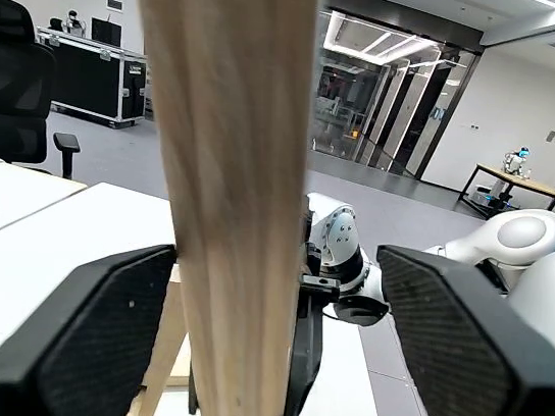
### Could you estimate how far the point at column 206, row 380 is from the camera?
The point at column 206, row 380 sits 11.2 centimeters from the camera.

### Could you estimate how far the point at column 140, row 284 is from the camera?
The point at column 140, row 284 sits 7.2 centimeters from the camera.

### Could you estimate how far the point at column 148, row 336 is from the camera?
The point at column 148, row 336 sits 7.5 centimeters from the camera.

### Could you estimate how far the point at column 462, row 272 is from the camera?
The point at column 462, row 272 sits 6.5 centimeters from the camera.

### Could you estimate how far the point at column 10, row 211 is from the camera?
The point at column 10, row 211 sits 62.1 centimeters from the camera.

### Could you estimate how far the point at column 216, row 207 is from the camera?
The point at column 216, row 207 sits 7.9 centimeters from the camera.

